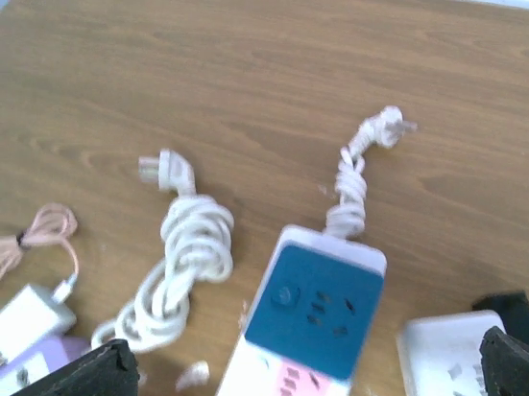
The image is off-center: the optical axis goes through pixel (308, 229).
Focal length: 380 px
In the camera frame (x right, y down, z forward), what are the coordinates of the white plug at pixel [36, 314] if the origin is placed at the point where the gripper's fingertips meet? Use centimeters. Answer: (-20.1, 2.9, 17.8)
